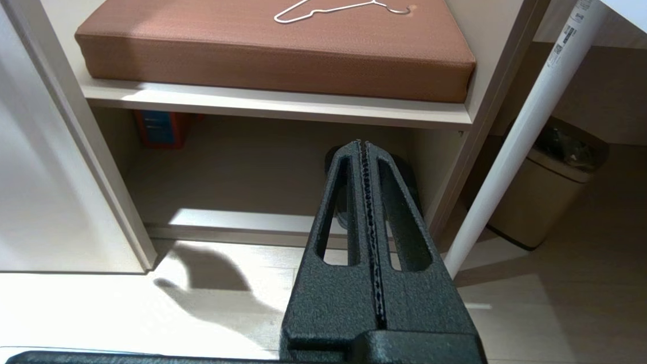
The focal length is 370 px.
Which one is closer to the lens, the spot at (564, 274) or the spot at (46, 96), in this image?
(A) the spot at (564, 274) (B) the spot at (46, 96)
(B) the spot at (46, 96)
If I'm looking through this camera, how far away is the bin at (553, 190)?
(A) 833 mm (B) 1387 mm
(A) 833 mm
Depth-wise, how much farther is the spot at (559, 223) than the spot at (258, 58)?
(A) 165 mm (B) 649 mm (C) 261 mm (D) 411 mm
(D) 411 mm
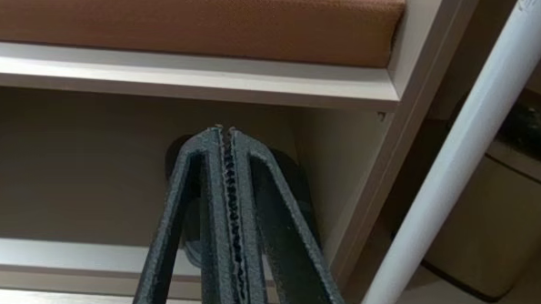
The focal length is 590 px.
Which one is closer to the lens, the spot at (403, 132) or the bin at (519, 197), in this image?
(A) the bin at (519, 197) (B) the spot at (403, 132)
(B) the spot at (403, 132)
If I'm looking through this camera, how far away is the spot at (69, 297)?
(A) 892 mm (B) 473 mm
(A) 892 mm
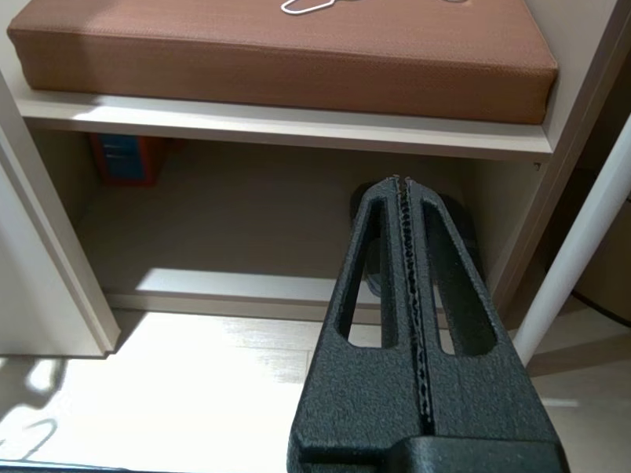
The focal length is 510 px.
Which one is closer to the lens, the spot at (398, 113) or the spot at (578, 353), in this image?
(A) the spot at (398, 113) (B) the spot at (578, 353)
(A) the spot at (398, 113)
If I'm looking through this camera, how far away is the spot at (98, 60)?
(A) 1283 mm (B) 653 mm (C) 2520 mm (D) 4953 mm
(B) 653 mm
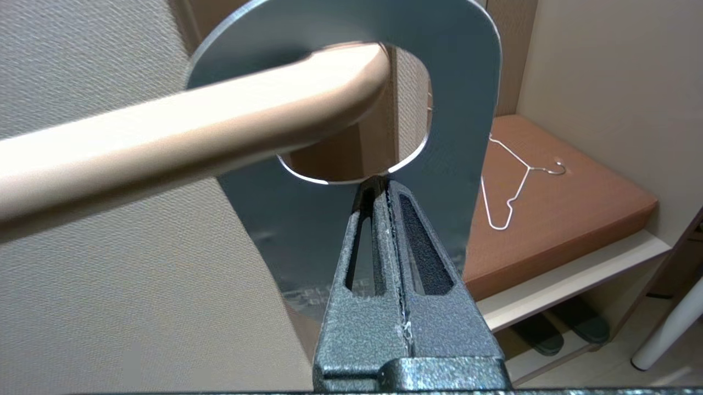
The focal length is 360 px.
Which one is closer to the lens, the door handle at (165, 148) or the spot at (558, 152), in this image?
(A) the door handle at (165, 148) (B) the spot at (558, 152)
(A) the door handle at (165, 148)
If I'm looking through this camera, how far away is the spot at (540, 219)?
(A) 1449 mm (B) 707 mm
(B) 707 mm
